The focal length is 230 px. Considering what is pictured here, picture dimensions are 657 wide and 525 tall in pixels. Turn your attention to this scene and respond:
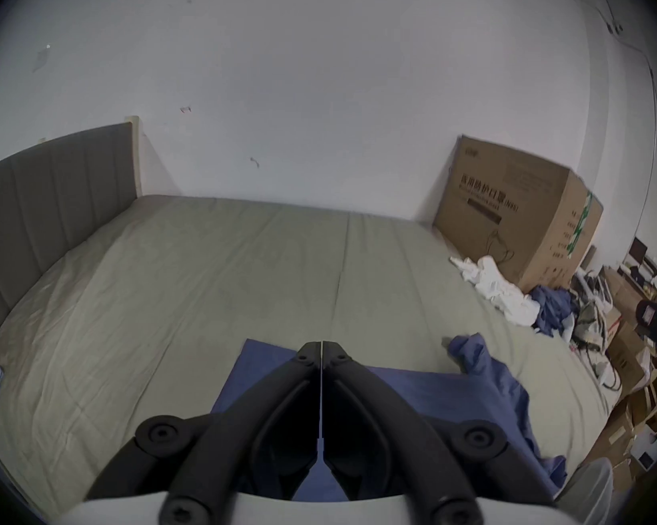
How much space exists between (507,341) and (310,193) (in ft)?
3.012

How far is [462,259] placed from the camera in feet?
2.712

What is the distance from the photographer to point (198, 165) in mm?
828

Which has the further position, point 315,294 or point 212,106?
point 212,106

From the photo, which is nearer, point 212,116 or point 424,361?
point 424,361

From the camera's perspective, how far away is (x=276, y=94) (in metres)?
0.716

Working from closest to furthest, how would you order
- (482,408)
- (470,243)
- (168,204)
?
(482,408) < (168,204) < (470,243)

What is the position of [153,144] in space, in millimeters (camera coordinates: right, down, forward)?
(-788, -518, 726)

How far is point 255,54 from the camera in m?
0.604

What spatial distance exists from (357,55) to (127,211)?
44.41 inches

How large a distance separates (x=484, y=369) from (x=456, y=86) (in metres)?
1.130

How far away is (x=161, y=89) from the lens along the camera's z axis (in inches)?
23.44

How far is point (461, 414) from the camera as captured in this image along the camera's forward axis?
29.1cm

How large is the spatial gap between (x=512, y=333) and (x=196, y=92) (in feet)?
4.577

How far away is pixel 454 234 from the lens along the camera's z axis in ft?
3.163

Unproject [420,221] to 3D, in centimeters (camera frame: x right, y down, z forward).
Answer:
(48.3, -21.1, 112.2)

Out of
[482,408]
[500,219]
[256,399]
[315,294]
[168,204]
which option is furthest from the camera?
[168,204]

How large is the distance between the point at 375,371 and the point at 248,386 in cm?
20.9

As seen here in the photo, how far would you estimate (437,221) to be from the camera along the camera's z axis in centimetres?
110.4

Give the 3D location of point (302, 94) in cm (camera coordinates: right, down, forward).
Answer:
(-10.2, -66.0, 73.1)

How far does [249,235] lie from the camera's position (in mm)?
673

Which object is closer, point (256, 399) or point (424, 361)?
point (256, 399)

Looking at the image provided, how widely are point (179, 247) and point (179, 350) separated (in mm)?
350
